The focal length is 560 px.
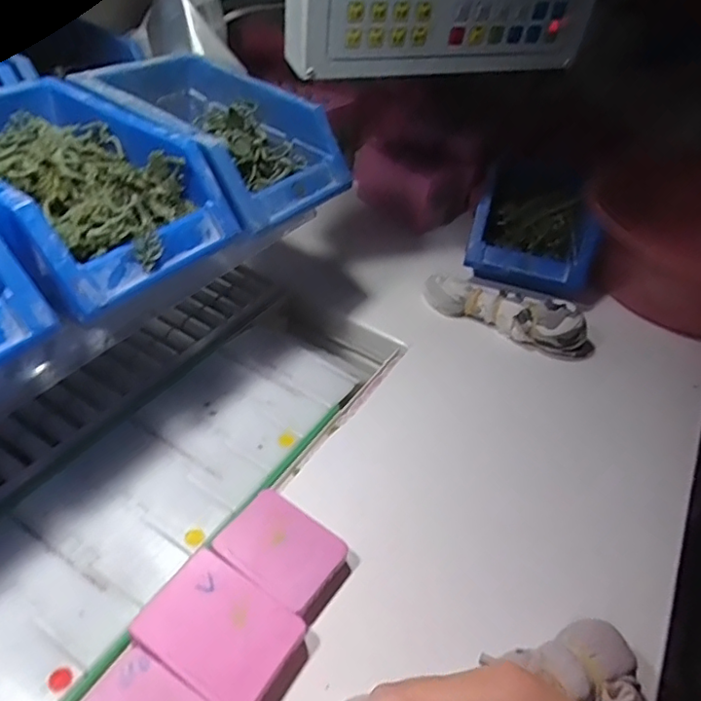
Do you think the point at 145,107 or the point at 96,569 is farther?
the point at 145,107

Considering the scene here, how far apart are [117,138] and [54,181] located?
6.9cm

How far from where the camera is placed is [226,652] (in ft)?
0.97

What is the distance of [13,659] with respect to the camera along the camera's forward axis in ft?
0.95

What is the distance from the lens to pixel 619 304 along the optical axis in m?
0.59

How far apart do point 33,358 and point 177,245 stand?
103 millimetres

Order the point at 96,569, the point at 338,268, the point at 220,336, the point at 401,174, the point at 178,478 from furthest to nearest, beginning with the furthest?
the point at 401,174, the point at 338,268, the point at 220,336, the point at 178,478, the point at 96,569

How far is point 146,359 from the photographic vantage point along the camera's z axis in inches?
17.94

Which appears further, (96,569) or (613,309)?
(613,309)

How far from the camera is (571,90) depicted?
84.1cm

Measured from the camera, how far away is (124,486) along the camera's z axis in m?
0.37

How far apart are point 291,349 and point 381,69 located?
235 millimetres

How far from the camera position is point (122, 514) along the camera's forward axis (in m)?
0.35

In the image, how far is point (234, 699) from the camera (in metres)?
0.28

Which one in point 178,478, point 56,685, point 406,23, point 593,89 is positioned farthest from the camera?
point 593,89

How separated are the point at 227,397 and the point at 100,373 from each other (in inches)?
4.13

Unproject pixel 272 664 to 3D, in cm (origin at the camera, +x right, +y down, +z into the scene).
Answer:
(-4.1, 16.4, 29.3)

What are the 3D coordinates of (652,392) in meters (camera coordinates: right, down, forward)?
(0.283, 0.040, 0.524)

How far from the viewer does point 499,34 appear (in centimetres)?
45.2

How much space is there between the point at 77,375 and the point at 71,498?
0.394 feet

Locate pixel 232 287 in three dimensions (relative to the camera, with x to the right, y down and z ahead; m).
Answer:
(-0.116, -0.061, 0.548)

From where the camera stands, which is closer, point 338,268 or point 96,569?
point 96,569

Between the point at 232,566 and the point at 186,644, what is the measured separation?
4.6cm
